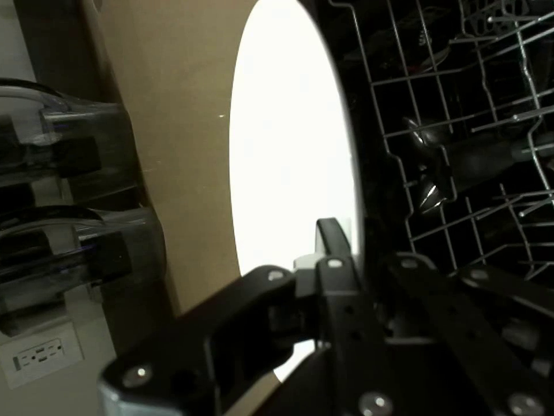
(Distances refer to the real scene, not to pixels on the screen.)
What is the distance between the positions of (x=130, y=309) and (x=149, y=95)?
41.9 centimetres

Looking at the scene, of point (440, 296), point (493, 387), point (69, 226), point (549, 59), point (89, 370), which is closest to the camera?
point (493, 387)

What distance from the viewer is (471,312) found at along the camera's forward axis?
0.320 ft

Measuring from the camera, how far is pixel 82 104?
2.154 feet

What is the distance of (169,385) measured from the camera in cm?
8.3

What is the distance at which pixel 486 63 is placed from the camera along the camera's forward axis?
49.5 centimetres

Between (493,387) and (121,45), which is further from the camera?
(121,45)

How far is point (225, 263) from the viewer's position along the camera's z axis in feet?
1.673

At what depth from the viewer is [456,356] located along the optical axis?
0.278ft

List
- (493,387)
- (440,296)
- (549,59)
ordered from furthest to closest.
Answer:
1. (549,59)
2. (440,296)
3. (493,387)

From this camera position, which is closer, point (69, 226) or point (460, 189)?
point (460, 189)

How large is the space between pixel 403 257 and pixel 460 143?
15.18 inches

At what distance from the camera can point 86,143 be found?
0.676 metres

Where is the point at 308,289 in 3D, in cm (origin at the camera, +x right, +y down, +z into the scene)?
(0.9, 2.4, 12.2)

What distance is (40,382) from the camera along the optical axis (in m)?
0.746

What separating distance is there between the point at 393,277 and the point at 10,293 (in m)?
0.625

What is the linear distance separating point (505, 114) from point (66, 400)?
2.747 ft

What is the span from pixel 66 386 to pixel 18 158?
419 millimetres

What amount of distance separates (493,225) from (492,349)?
480 mm

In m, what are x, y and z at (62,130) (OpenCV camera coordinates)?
(-0.331, -0.119, 0.652)

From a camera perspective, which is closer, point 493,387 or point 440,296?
point 493,387

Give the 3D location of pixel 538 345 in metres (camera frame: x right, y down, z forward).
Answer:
(0.069, 0.036, 0.111)

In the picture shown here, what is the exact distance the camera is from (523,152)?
1.497 ft
